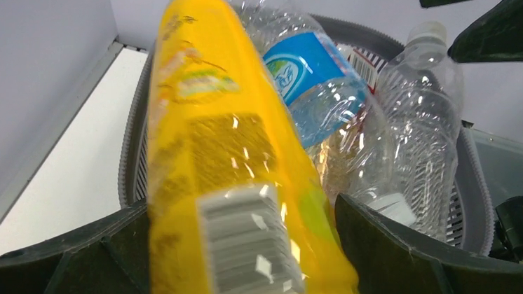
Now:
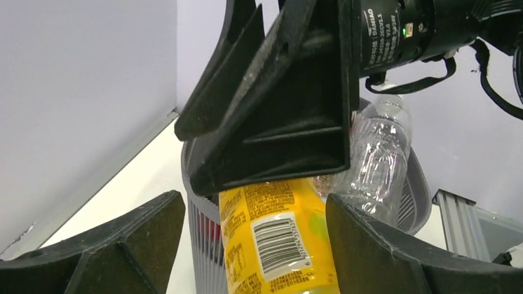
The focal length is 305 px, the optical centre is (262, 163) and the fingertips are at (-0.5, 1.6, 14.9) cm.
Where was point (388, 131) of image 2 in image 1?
[427, 109]
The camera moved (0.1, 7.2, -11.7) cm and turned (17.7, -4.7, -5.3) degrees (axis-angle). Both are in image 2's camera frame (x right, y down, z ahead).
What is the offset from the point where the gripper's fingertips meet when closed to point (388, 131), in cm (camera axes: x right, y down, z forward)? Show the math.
In image 1: (427, 109)
Lens distortion: small
With the camera's turn undone = (427, 109) rotated by (-17.7, 4.7, 5.3) degrees = (461, 221)
Shift in y = 221 - 131 = 90 px
Pixels from centre = 221 - 163 = 58 px
Depth = (focal length * move down - pixels from centre * move ahead) / shift = (305 * 7.2 - 58 * (-11.7)) / 90 = (2196 - (-678.6)) / 90 = 2874.6 / 90 = 31.9 cm
Right of the camera = (x - centre x) * depth / focal length = (388 - 262) * 31.9 / 305 = 13.2 cm
Down from the camera = (y - centre y) * depth / focal length = (131 - 163) * 31.9 / 305 = -3.3 cm
Offset = (right, down, depth) - fingertips = (13.2, -3.3, 31.9) - (-0.5, 1.6, 14.9) = (13.7, -4.9, 17.0) cm
Between the fingers? no
